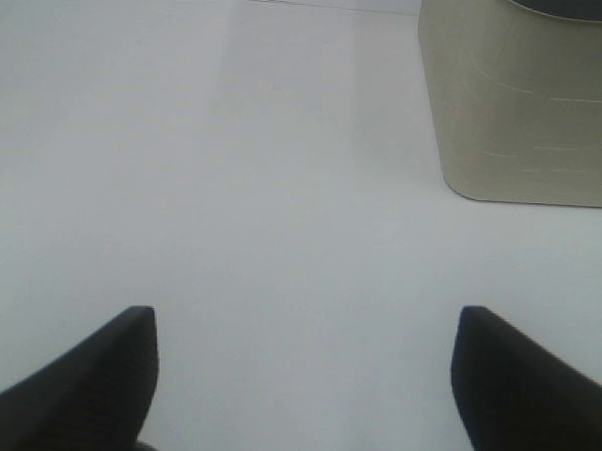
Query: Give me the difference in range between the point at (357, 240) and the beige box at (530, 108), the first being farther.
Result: 0.060 m
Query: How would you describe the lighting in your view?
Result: The lighting is soft and even, with no harsh shadows.
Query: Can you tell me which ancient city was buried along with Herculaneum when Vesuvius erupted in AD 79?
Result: Pompeii
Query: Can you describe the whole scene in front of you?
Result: I see a mostly bare, smooth, pale grey surface. A beige container with rounded corners is partly in view at the upper right, and the dark fingers of my gripper show at the bottom corners.
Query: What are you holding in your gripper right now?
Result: Nothing, it's empty
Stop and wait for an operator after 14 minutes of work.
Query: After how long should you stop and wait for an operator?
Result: I should stop and wait after 14 minutes.
